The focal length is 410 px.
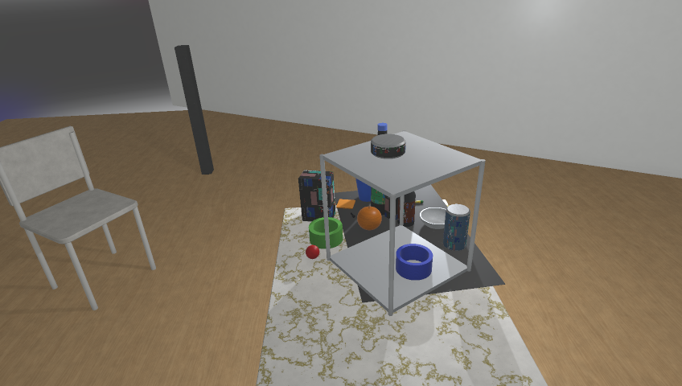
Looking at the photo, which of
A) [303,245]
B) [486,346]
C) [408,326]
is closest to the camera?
[486,346]

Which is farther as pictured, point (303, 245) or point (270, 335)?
point (303, 245)

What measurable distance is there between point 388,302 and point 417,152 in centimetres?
36.6

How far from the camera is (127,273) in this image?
2486 mm

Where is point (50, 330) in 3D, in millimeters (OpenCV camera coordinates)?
(-1471, 698, 2097)

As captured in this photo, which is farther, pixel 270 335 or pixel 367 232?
pixel 367 232

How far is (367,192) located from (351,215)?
11.5 centimetres

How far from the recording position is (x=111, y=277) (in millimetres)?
2465

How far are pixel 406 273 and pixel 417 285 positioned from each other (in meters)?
0.042

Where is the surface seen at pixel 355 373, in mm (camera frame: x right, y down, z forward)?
(28, 364, 836)

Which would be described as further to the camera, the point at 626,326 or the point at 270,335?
the point at 626,326

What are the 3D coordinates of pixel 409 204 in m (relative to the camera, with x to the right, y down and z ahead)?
(0.211, 0.036, 1.272)

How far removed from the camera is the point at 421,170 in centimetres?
92.2

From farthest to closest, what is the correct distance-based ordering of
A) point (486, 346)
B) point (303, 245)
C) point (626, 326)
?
point (626, 326) > point (303, 245) > point (486, 346)

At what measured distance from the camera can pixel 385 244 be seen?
1209mm

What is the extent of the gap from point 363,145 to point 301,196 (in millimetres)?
340

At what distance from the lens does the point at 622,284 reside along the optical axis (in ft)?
7.327

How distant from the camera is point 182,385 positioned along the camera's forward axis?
1782 mm

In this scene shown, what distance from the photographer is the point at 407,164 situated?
95.6 cm

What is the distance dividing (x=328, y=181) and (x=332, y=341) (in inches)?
20.24

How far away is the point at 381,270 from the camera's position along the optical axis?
1.105 meters

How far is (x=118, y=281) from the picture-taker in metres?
2.422

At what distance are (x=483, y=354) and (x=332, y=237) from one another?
51.4cm
